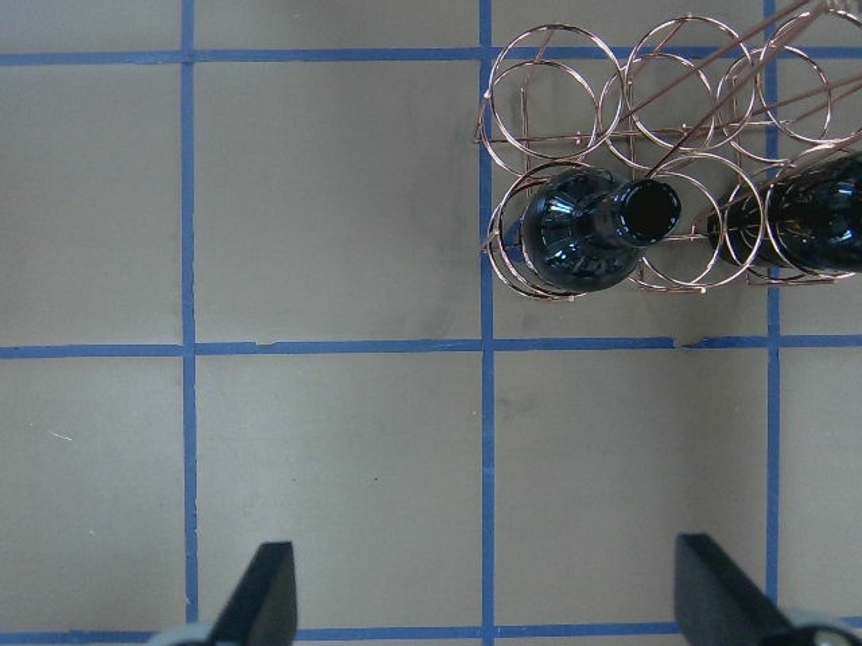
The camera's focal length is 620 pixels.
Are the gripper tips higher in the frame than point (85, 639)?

yes

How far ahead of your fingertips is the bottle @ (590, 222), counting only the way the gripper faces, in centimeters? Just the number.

15.9

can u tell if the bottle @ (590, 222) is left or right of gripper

right

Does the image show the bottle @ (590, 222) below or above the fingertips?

above

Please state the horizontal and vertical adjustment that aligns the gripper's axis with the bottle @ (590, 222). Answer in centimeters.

6.5 right, 9.5 up

